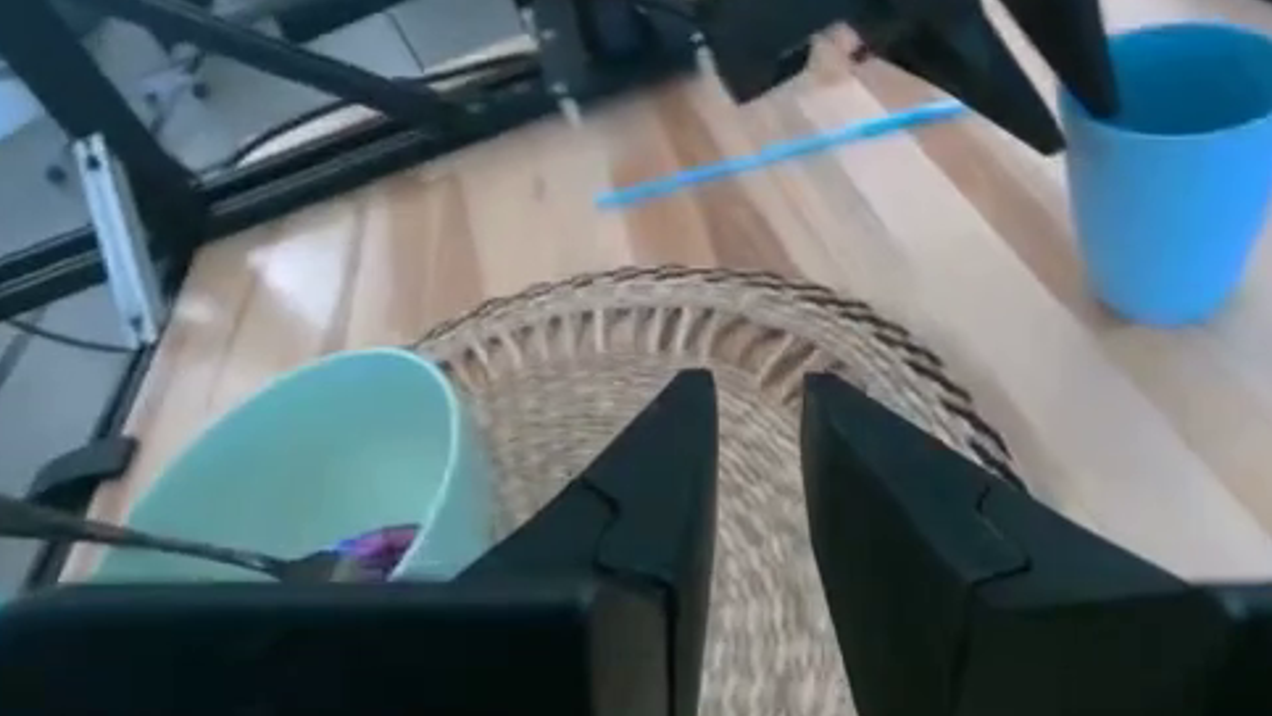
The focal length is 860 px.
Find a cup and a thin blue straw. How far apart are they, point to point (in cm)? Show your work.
Cup: pixel (1178, 164), depth ~ 28.9 cm
Thin blue straw: pixel (896, 122), depth ~ 52.9 cm
Difference across the image ~ 6.4 cm
Depth difference = 52.9 - 28.9 = 24.0 cm
Total distance = sqrt(difference across the image**2 + depth difference**2) = sqrt(6.4**2 + 24.0**2) = 24.8 cm
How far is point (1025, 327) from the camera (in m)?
0.37
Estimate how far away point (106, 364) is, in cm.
57.8
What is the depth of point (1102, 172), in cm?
31.2
